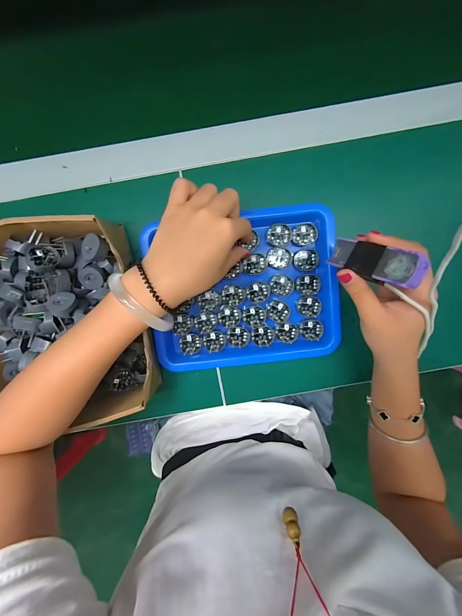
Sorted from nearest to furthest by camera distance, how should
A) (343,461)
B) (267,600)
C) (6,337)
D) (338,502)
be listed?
(267,600)
(338,502)
(6,337)
(343,461)

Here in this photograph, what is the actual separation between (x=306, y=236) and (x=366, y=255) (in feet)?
0.32

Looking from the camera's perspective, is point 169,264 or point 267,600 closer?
point 267,600

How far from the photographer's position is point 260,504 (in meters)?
0.20

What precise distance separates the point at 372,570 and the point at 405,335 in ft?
0.58

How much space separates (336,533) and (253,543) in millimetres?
64

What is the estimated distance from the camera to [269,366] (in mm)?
359

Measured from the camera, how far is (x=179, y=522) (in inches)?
7.50

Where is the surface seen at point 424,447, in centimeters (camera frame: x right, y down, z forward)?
(21.8, 15.7, 30.2)

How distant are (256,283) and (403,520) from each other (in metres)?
0.31

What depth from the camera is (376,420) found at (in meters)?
0.30

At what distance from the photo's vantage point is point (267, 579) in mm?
163

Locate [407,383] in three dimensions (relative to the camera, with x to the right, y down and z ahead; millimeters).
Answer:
(179, 76, 272)

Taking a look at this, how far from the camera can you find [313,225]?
31.0cm

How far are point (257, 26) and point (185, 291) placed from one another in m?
1.00

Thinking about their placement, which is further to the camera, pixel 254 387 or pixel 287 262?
pixel 254 387

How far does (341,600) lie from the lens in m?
0.16

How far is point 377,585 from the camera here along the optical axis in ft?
0.55

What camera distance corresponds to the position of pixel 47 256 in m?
0.28

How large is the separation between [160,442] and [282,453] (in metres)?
0.18

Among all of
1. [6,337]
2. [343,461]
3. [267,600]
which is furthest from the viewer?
[343,461]

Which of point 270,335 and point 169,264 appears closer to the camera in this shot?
point 169,264

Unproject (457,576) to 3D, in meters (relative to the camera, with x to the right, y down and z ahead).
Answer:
(0.172, 0.204, 0.203)
